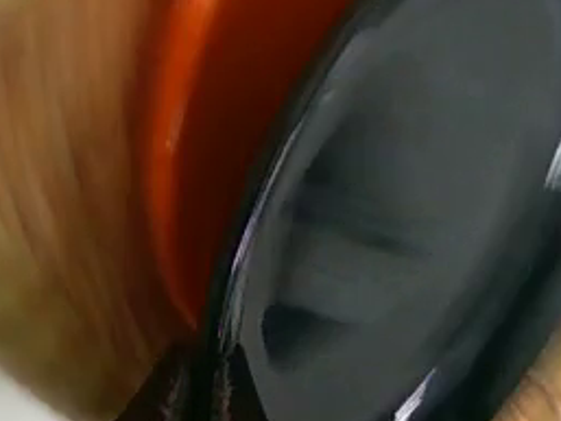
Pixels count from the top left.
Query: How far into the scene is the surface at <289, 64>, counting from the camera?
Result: Depth: 0.150 m.
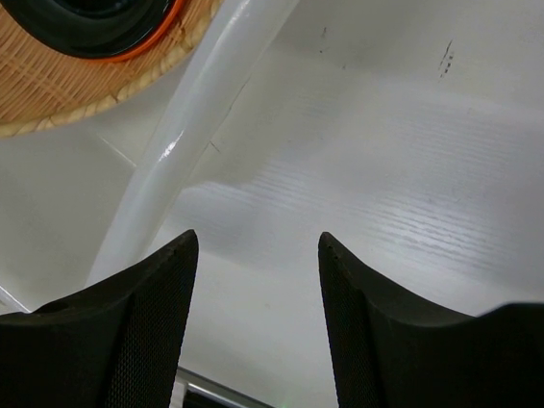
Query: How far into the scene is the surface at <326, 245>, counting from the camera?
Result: Depth: 0.126 m.
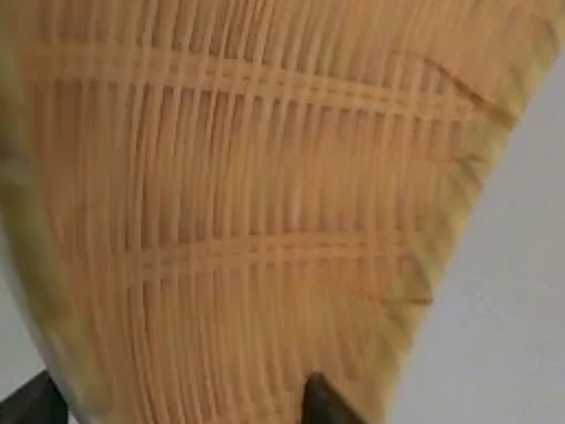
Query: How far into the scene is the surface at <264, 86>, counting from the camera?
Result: Depth: 0.164 m.
